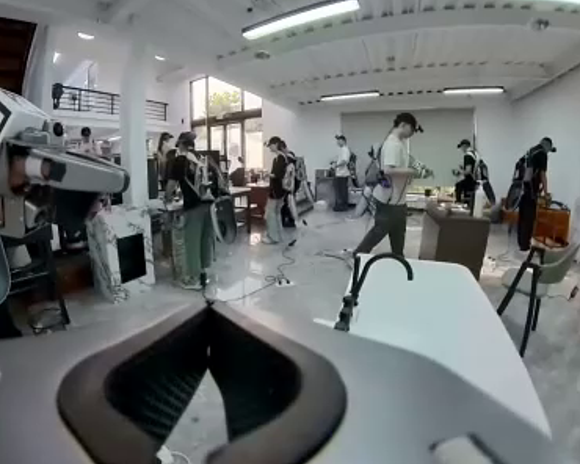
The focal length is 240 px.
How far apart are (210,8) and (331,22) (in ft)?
4.841

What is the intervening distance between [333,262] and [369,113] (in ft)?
11.584

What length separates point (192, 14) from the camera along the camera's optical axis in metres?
1.765

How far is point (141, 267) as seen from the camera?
1.920m

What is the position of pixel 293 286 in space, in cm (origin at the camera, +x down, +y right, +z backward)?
(54.5, 4.9, -247.2)

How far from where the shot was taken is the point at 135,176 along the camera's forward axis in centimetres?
209.0

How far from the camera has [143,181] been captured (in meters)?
2.186

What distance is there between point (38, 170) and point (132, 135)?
245.5 cm

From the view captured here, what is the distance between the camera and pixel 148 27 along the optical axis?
1.746 m

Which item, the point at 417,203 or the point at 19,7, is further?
the point at 417,203

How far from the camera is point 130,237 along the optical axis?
1.758 m

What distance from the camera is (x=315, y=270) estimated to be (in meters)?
2.852

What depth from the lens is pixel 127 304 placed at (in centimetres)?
171.7

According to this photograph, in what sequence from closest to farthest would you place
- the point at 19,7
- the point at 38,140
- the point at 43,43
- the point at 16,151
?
1. the point at 16,151
2. the point at 38,140
3. the point at 19,7
4. the point at 43,43

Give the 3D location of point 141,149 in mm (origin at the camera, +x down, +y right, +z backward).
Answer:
(-870, -1563, -2086)

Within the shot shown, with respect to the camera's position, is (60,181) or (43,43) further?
(43,43)

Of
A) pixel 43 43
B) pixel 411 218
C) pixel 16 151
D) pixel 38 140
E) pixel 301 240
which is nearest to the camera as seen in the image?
pixel 16 151

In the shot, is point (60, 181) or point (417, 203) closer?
point (60, 181)

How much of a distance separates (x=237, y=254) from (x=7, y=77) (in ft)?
12.580

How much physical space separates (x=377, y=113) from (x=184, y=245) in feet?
15.705

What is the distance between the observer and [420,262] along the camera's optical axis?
1.655 m

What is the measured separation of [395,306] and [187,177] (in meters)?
1.805

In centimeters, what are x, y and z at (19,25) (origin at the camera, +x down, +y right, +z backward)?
(-200.1, -250.4, -73.0)
